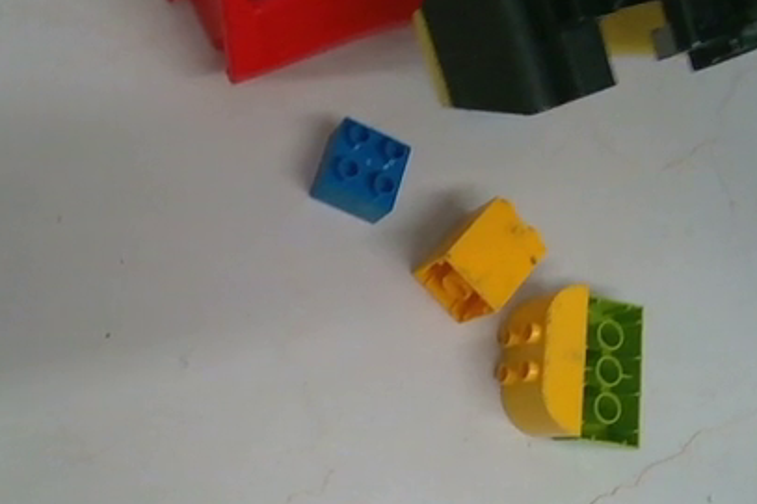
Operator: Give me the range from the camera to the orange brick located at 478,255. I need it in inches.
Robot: I'd say 11.6 in.
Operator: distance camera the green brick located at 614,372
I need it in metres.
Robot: It's roughly 0.315 m from the lens.
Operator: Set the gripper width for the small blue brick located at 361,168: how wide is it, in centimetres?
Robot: roughly 3.3 cm
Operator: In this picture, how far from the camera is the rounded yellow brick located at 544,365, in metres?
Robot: About 0.293 m from the camera.
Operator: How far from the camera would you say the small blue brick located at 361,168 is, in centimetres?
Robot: 29.6 cm or so.
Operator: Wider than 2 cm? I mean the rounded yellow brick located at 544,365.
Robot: yes
